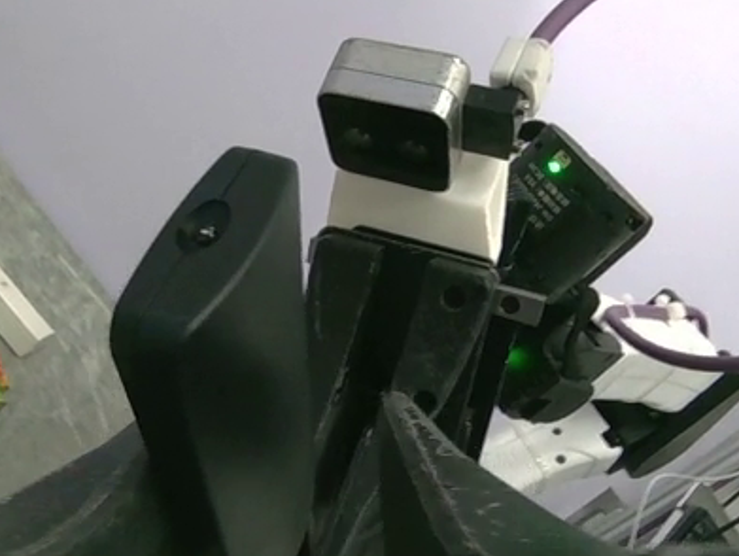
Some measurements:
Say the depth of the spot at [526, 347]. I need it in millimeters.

Approx. 348 mm

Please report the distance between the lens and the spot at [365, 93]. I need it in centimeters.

Approx. 21.4 cm

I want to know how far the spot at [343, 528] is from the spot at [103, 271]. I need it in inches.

Approx. 27.2 in

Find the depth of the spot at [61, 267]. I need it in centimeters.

Approx. 72.9 cm

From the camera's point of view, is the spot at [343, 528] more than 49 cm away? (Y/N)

N

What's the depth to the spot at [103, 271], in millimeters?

Approx. 821 mm

